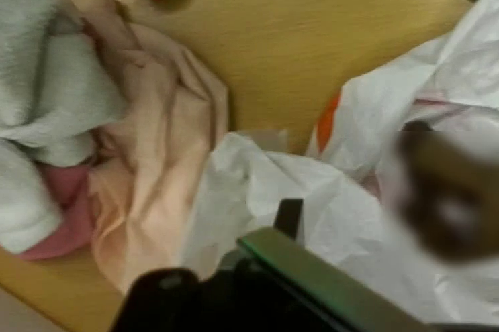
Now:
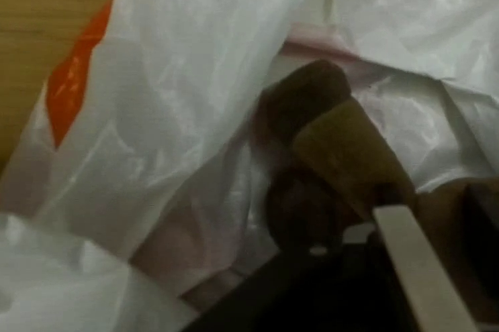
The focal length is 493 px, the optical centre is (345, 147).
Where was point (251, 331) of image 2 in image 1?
on the gripper
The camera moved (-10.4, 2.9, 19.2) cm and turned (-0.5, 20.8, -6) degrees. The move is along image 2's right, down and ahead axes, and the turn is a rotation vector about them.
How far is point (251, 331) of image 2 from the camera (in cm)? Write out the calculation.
In image 1: it moves with the camera, so can't triangulate
Depth by eye ~ 9.6 cm
